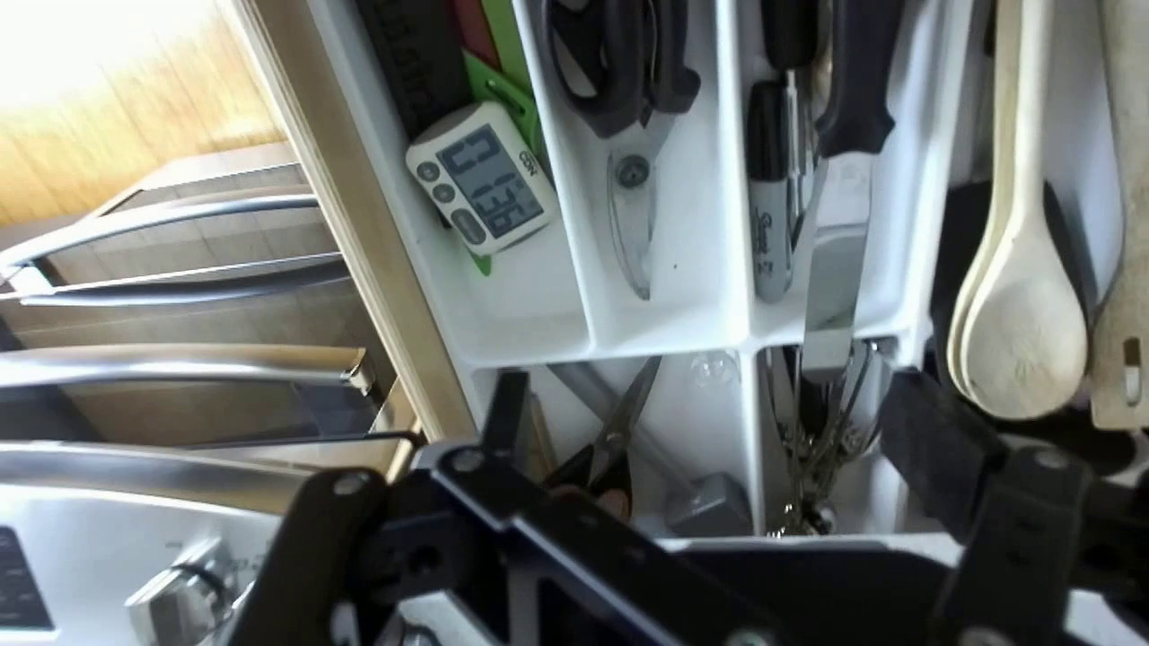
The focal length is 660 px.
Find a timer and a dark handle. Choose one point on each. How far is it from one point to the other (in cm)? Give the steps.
Timer: at (477, 169), depth ≈ 36.0 cm
Dark handle: at (792, 37), depth ≈ 29.6 cm
Difference in the image plane ≈ 15.7 cm
Depth difference = 36.0 - 29.6 = 6.4 cm
Total distance = √(difference in the image plane² + depth difference²) = √(15.7² + 6.4²) = 17.0 cm
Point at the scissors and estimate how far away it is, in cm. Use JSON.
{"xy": [624, 34], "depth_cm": 29.5}
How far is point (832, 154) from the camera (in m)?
0.299
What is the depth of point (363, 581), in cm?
9.2
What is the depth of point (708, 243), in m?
0.379
